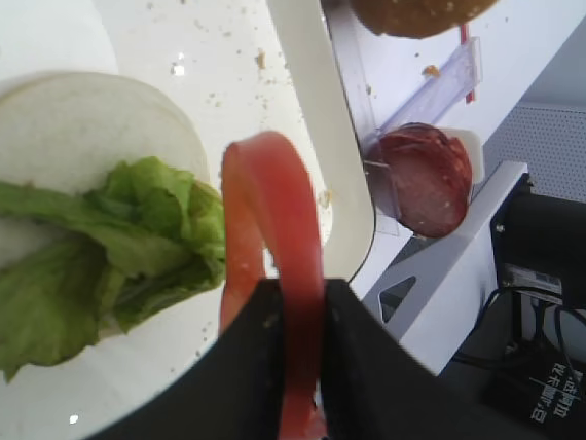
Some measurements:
Find the distance between the point at <277, 251> and the point at <58, 329>. (in centimetres)
7.6 cm

Tell me which of the point at <58, 329> and the point at <192, 208> is more distant from the lens.
The point at <192, 208> is farther.

When you look at this picture and think about how far things are from the camera, which would you say is nearer, the point at <578, 256> or the point at <277, 251>?
The point at <277, 251> is in front.

At what distance from the camera does the point at <210, 206> appear? (in centimetres)
The point at <210, 206> sits about 18.7 cm away.

Find the distance between the point at <262, 104> and the camera. (in centimetres)
About 23.8 cm.

Guess how far the point at <163, 47> is from the lens. (in centimetres)
Somewhere near 19.4 cm.

